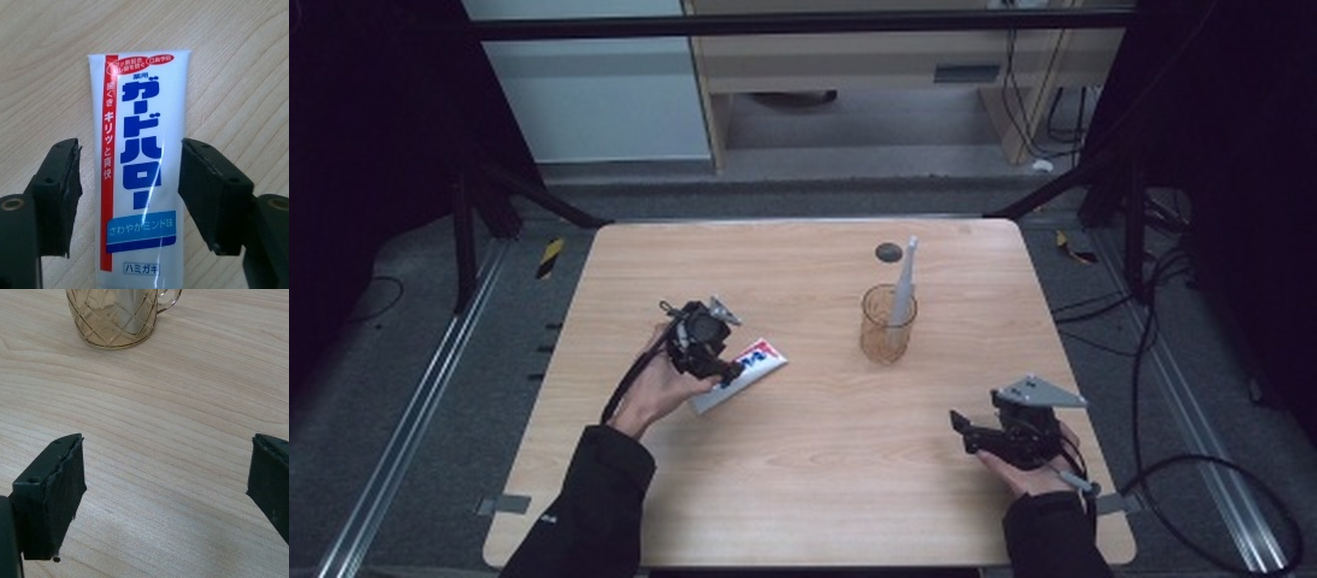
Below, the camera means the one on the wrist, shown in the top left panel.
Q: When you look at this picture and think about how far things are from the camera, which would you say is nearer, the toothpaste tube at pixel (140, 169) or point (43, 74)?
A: the toothpaste tube at pixel (140, 169)
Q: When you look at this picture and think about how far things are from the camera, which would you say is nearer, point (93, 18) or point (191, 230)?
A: point (191, 230)
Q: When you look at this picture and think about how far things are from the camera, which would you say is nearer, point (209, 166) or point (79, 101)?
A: point (209, 166)
